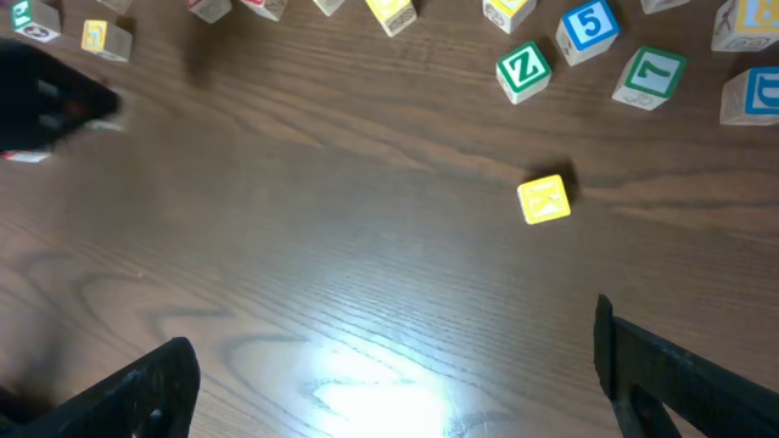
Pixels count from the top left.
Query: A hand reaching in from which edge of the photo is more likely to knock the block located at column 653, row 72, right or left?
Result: right
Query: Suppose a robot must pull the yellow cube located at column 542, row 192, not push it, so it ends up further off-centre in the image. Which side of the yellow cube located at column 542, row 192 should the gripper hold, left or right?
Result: right
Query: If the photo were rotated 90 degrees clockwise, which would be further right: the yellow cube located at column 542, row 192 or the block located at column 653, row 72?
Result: the block
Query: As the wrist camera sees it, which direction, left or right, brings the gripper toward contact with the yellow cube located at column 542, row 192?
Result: right
